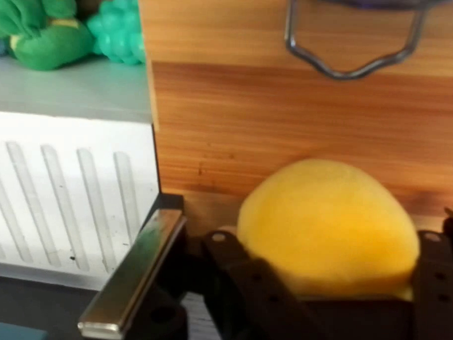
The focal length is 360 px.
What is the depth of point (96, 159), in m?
0.167
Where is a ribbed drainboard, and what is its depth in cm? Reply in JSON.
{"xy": [45, 193], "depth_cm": 18.5}
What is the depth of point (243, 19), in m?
0.122
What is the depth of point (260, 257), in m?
0.105
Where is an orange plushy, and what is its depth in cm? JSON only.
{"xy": [329, 228], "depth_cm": 11.2}
